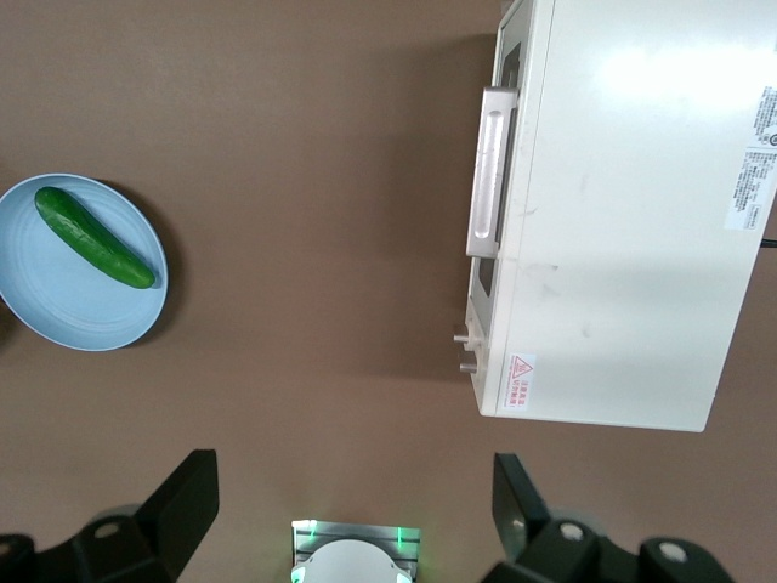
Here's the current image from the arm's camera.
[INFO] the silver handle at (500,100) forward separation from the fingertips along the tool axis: 226 mm.
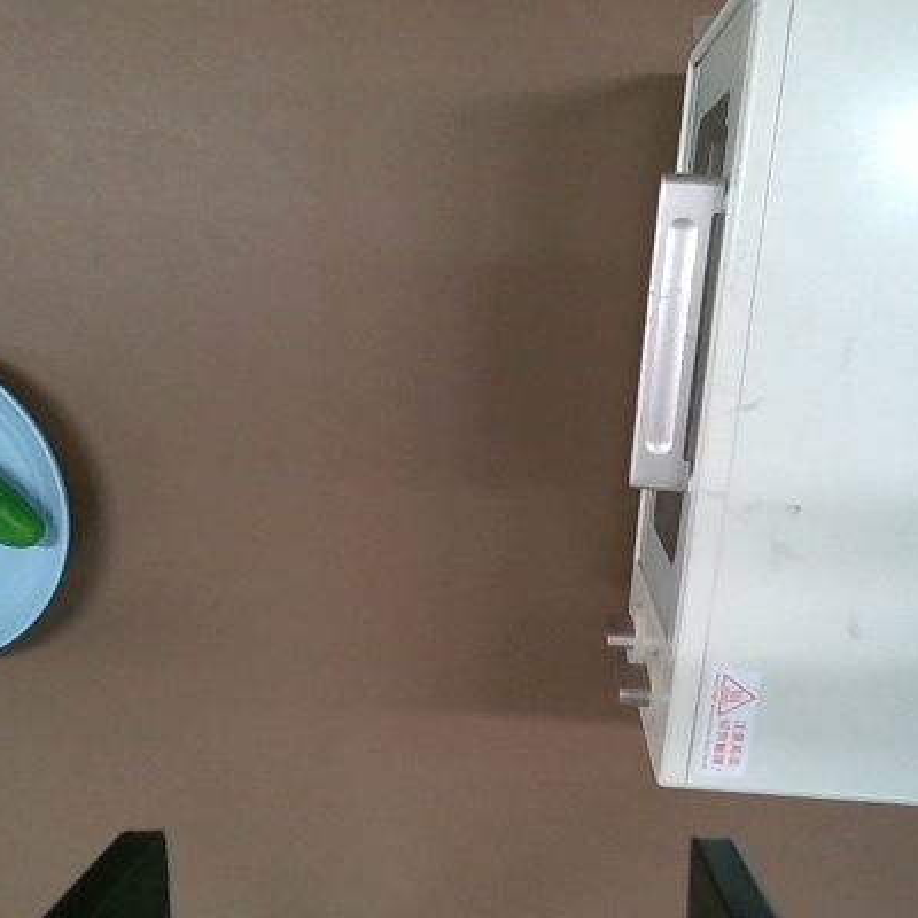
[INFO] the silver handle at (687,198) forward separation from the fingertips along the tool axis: 232 mm.
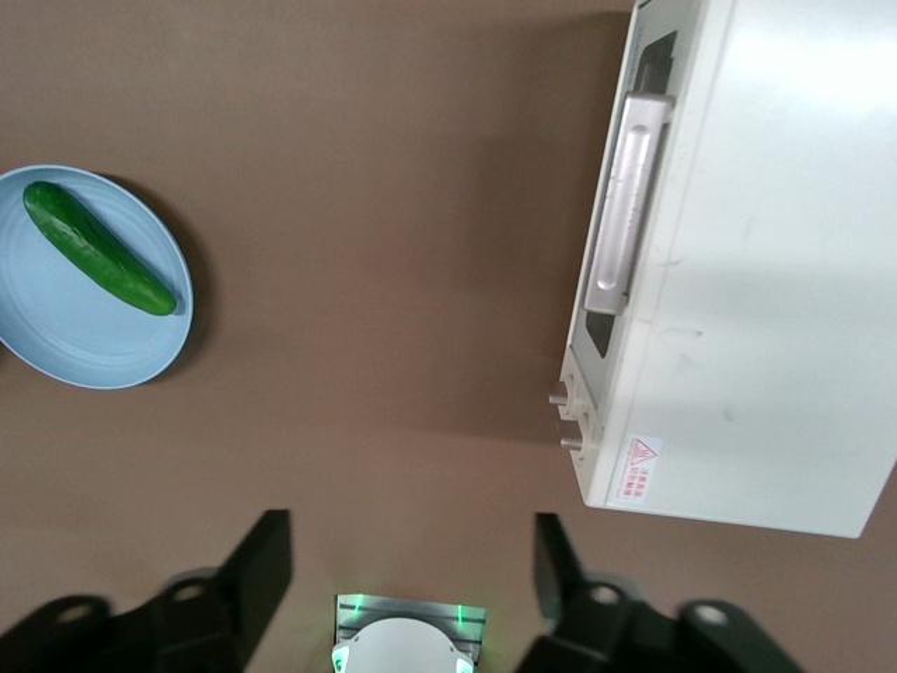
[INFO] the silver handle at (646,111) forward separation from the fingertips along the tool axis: 177 mm.
